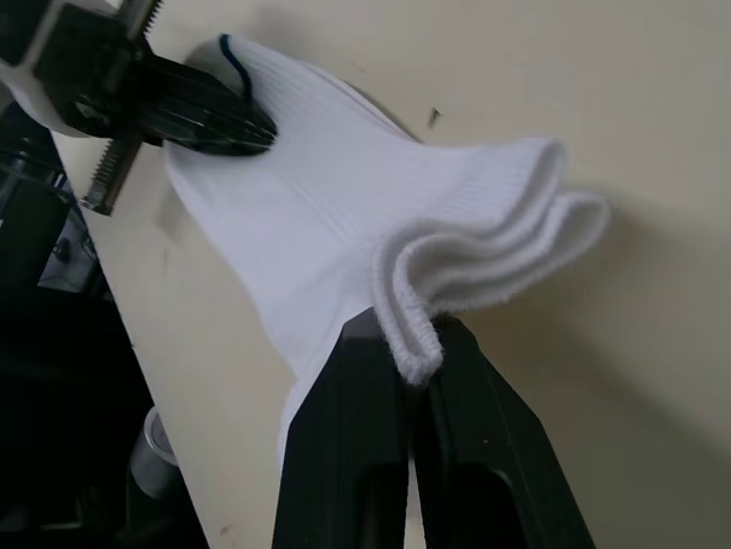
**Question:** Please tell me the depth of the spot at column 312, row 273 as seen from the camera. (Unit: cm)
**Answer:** About 16.5cm

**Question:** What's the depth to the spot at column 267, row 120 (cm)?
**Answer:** About 20.3cm

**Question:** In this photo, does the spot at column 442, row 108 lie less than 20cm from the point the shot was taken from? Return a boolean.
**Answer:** True

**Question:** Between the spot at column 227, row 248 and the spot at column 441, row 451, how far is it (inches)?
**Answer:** About 6.1in

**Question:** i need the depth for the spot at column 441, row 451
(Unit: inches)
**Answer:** About 2.4in

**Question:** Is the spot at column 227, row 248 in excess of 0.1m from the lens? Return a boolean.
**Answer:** True

